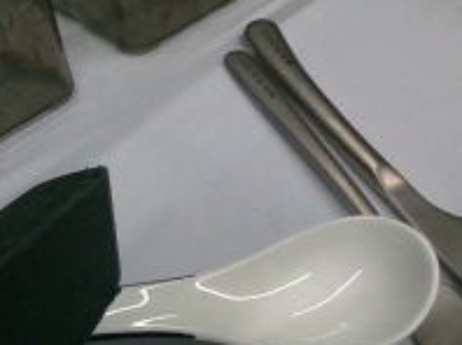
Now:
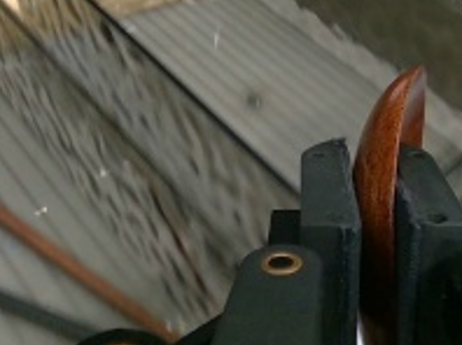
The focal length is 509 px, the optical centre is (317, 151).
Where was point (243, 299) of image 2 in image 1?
on the gripper
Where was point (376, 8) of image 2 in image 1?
out of view
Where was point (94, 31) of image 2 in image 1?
out of view
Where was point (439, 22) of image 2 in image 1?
out of view
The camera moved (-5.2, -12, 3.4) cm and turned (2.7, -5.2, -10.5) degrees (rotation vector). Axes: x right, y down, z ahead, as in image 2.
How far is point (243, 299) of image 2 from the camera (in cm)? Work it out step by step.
Match in image 1: it moves with the camera, so can't triangulate
Depth ≈ 6.4 cm
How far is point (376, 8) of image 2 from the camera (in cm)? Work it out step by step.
Match in image 1: out of view, so can't triangulate
Depth ≈ 30.3 cm
